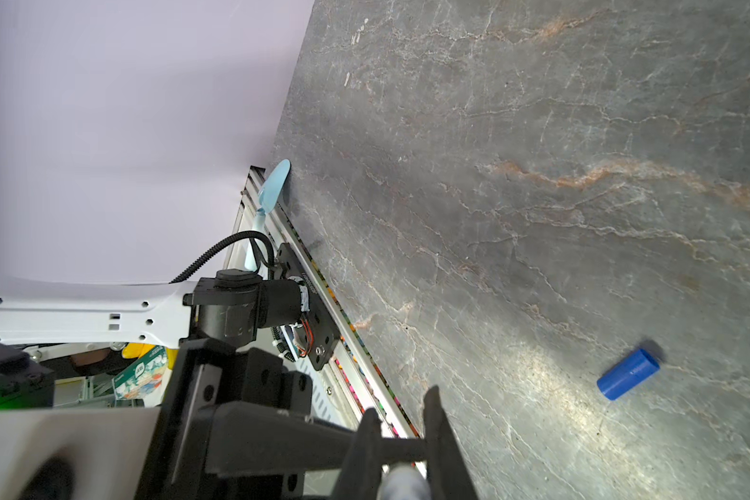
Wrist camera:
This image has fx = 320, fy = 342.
L/R of the blue cap at column 639, row 366 w.r.t. gripper ... right
forward gap from the gripper tips along the approach axis to the blue cap at column 639, row 366 ... 0.078 meters
